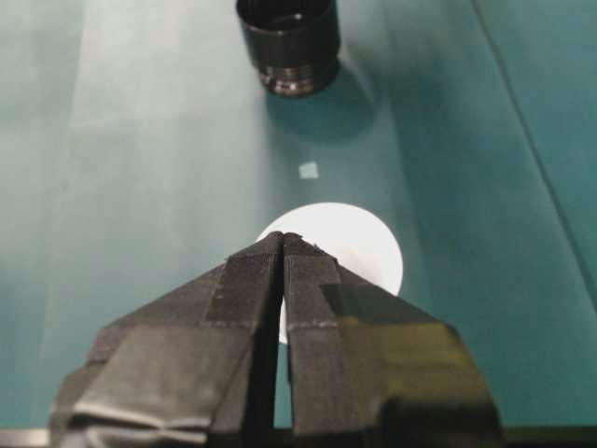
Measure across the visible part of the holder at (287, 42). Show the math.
Actual size ~ 6.6 cm
Opposite edges: (247, 48), (339, 48)
Apparent size = 339 - 247 = 92 px
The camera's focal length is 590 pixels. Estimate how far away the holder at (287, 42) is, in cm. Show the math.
Distance from the camera = focal length * actual size / apparent size = 590 * 6.6 / 92 = 42.3 cm
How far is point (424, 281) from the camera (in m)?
0.346
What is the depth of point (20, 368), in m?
0.355
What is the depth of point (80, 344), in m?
0.357
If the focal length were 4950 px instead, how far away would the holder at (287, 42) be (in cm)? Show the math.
Distance from the camera = focal length * actual size / apparent size = 4950 * 6.6 / 92 = 355.1 cm
